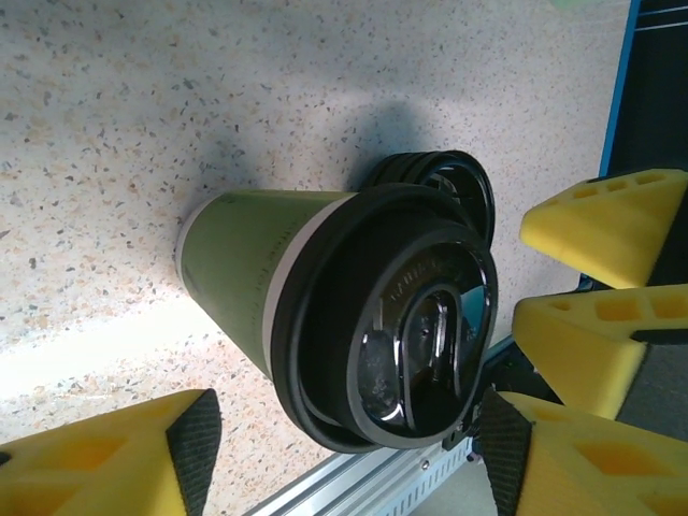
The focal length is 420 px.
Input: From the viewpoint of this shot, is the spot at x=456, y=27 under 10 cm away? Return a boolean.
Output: False
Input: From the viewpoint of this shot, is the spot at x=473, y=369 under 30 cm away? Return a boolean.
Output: True
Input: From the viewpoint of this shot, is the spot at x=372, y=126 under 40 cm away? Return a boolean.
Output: True
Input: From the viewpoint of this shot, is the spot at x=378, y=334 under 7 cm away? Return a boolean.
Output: False
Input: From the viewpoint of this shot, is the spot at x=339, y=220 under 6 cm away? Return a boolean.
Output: False
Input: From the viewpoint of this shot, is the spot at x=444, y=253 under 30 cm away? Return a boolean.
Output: True
